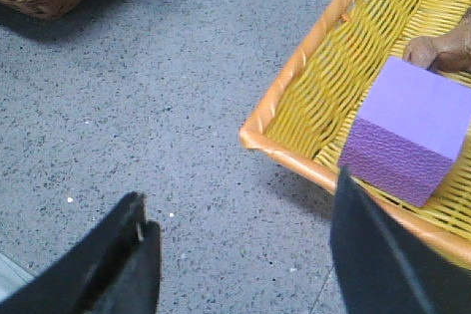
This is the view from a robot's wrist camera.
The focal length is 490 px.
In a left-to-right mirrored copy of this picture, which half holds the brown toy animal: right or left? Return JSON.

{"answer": "left"}

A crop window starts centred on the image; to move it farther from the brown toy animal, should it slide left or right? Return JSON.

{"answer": "left"}

